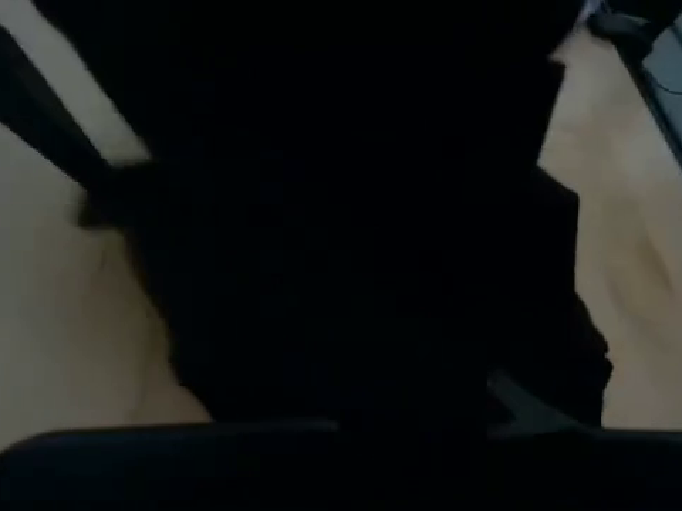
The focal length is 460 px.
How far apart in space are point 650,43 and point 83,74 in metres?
0.445

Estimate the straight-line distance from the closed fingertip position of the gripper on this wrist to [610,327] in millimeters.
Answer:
178

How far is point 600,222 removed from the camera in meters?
0.273

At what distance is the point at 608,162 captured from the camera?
30.4cm

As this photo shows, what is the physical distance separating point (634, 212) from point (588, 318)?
101 millimetres

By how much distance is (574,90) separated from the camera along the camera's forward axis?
33.9 cm

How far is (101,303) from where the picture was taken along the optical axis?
0.184 metres

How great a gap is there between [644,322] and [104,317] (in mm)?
262

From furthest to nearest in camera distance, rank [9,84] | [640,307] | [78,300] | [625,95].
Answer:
[625,95]
[640,307]
[78,300]
[9,84]

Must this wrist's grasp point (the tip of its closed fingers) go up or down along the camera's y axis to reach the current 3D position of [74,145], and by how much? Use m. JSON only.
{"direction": "up", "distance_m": 0.055}

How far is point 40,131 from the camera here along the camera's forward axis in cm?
14.1

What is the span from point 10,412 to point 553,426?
0.175 meters

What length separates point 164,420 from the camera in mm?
167

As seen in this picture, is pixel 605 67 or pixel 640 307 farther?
pixel 605 67

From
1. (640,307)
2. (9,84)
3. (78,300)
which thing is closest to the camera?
(9,84)

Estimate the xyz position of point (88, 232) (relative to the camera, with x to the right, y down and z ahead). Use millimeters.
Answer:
(-108, -10, 199)

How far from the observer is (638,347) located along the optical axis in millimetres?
231

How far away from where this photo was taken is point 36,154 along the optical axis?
8.42 inches

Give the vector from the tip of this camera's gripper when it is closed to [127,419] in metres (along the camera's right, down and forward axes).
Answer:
(-0.090, 0.039, 0.056)

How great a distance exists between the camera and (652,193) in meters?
0.298

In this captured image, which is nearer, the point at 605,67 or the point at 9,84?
the point at 9,84

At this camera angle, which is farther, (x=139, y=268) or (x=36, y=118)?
(x=139, y=268)

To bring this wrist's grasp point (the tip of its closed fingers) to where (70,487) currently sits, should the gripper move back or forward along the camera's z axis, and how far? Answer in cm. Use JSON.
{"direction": "back", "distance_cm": 7.3}

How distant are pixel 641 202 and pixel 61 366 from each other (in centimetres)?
33.0

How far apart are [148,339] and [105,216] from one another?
0.061 m

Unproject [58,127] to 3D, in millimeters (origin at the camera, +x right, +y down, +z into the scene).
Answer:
(-87, -40, 145)

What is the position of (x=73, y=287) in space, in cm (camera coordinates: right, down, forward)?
(-10.7, 1.3, 18.5)
